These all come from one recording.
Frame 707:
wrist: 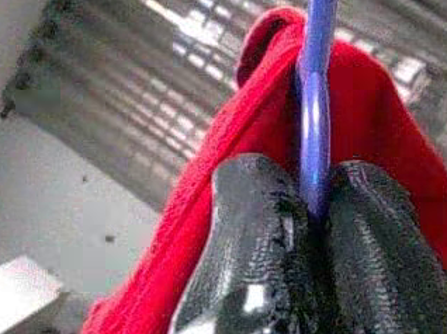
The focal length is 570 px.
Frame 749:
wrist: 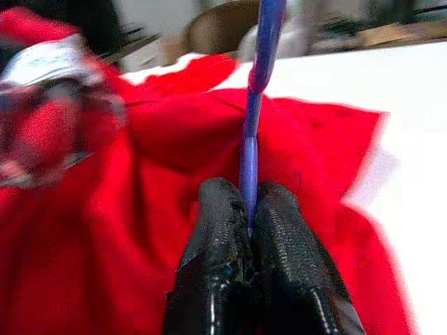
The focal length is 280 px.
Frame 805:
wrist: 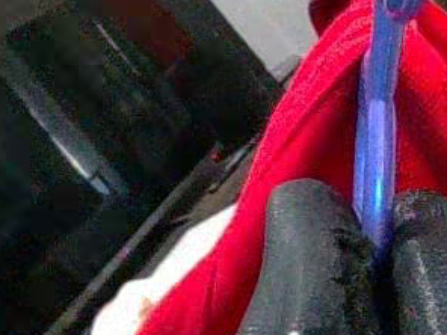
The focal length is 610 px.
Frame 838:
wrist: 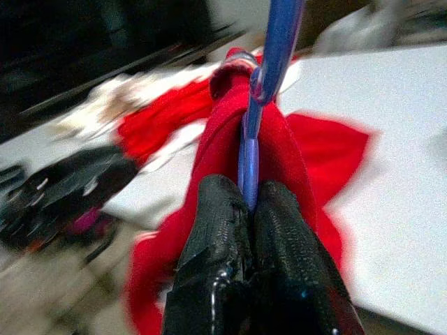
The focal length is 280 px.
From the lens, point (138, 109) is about 73.5 centimeters away.
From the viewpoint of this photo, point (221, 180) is 8.7 centimeters away.
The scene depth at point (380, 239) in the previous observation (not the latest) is 8.5 centimeters.
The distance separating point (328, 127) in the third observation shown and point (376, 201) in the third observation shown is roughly 2.6 centimeters.
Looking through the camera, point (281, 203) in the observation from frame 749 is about 7.7 centimeters away.
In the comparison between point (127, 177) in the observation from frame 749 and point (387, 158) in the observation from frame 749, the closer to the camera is point (127, 177) in the observation from frame 749.
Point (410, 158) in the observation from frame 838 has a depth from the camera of 32.3 centimeters.
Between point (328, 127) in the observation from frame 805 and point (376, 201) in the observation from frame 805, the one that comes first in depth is point (376, 201) in the observation from frame 805.
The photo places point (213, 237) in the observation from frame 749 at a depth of 6.3 centimeters.
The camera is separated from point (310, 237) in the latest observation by 6.4 centimeters.
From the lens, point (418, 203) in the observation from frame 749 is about 23.7 centimeters away.
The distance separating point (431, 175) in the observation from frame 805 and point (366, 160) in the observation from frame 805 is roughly 3.0 centimeters.
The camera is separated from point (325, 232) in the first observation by 8.0 centimeters.
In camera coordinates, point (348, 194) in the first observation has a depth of 8.1 centimeters.
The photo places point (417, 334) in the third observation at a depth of 6.2 centimeters.
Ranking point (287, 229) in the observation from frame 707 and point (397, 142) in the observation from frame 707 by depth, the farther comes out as point (397, 142) in the observation from frame 707.
